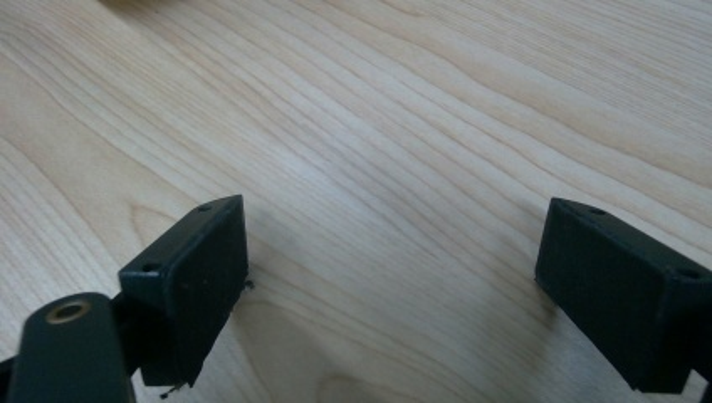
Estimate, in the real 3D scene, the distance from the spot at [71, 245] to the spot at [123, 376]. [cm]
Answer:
8.2 cm.
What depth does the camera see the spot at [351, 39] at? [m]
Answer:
0.147 m.
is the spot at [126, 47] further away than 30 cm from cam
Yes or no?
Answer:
No.
